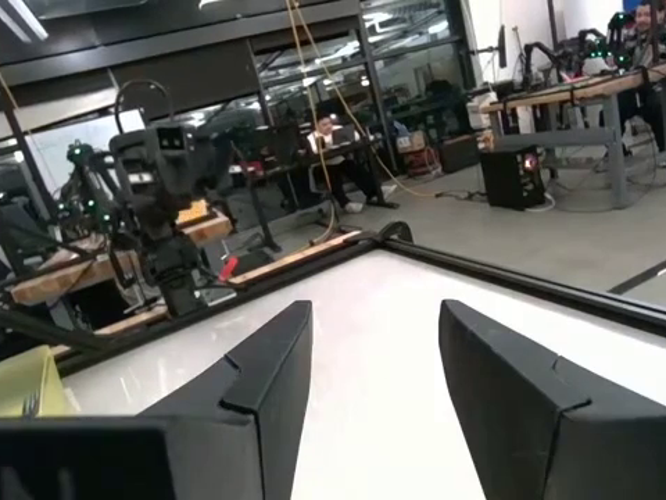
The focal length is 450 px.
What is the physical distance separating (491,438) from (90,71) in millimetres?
5038

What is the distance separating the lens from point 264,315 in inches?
27.21

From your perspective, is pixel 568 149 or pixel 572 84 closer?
pixel 572 84

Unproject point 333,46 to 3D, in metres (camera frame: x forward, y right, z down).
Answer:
(4.897, 0.008, -2.206)

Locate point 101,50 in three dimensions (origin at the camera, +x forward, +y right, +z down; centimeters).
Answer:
(422.7, -215.2, -185.5)

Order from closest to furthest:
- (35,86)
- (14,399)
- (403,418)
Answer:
(403,418)
(14,399)
(35,86)

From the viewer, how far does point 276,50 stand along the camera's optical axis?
4704 mm

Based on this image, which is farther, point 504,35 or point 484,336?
point 504,35

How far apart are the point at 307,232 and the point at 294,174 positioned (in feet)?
2.392

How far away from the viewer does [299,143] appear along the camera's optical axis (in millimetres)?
4898

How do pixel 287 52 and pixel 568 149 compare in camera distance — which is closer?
pixel 568 149

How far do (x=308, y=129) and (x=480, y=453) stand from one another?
5024mm

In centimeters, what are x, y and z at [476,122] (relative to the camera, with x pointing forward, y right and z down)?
(552.8, 176.9, -156.5)

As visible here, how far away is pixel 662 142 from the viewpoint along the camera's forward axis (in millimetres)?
3216

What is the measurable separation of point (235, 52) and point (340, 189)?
6.026 ft

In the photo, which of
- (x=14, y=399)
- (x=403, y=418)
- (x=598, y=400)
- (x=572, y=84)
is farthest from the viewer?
(x=572, y=84)

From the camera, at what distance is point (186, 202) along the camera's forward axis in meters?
0.595

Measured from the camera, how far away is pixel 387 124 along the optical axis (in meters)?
5.236

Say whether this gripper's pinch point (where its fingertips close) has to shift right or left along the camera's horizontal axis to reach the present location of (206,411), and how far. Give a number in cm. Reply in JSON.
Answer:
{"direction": "left", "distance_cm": 2.9}

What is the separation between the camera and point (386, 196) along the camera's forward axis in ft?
17.964

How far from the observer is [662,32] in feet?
10.281

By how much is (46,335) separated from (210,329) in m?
0.237

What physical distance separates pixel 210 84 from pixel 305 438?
4.719 meters

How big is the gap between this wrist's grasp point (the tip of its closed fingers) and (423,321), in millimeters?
431

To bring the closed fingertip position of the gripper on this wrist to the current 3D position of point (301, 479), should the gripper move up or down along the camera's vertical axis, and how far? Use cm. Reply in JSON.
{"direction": "down", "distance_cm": 15.4}

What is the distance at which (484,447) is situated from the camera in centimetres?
8.5

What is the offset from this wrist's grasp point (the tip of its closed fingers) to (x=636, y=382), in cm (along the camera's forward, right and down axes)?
(23.3, 22.1, 8.4)
